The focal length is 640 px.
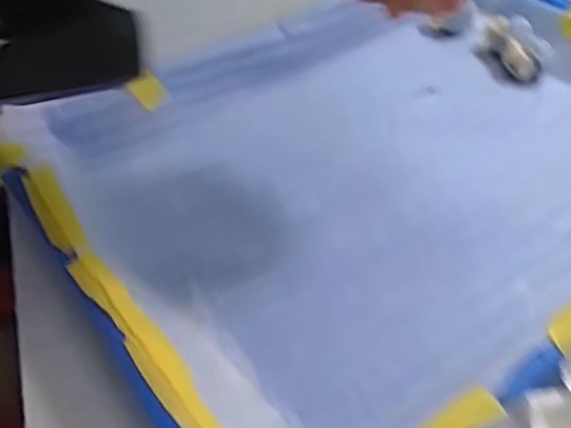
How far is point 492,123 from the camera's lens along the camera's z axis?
346 mm

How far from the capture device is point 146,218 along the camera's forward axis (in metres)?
0.311

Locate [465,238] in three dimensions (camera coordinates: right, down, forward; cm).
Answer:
(8.4, 1.2, 29.2)

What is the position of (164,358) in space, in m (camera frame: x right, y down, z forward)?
(-0.043, 0.053, 0.235)

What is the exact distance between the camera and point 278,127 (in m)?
0.345

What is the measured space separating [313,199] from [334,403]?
0.097 m

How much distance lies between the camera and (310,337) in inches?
10.43

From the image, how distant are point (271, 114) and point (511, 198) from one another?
0.449 feet

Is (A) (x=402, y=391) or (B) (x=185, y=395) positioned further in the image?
(A) (x=402, y=391)

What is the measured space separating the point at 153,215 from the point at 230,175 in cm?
4.4

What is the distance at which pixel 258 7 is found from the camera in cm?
35.9

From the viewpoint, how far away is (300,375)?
256mm

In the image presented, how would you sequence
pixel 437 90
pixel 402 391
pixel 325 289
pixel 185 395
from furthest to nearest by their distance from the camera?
pixel 437 90, pixel 325 289, pixel 402 391, pixel 185 395

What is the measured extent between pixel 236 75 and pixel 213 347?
0.171 m

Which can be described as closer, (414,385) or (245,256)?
(414,385)

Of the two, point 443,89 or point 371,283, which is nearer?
point 371,283

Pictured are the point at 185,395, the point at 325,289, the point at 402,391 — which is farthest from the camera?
the point at 325,289

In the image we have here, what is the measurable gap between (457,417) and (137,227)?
17.1 centimetres

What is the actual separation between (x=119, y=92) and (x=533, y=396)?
242 mm

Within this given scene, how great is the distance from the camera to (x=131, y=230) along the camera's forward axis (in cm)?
30.5

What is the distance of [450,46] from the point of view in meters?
0.401

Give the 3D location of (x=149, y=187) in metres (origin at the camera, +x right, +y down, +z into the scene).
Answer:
(-0.068, -0.013, 0.329)

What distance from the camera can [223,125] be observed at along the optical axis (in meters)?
0.355
